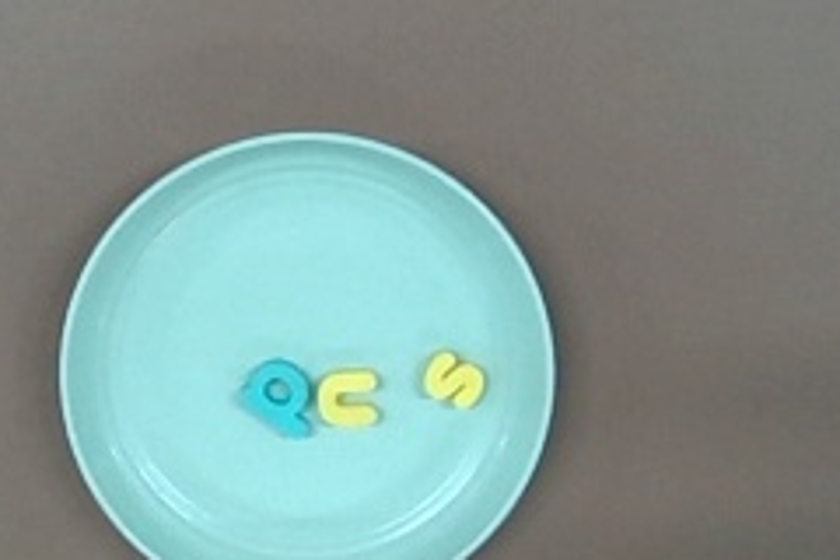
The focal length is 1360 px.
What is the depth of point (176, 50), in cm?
54.4
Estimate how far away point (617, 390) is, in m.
0.569
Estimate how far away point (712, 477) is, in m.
0.576
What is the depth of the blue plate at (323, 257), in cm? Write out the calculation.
Actual span: about 19.8 cm
Edges: (61, 374), (551, 374)
Span in the image = 551 - 61 = 490 px
Distance from the camera = focal length * actual span / span in the image = 1360 * 19.8 / 490 = 55.0 cm
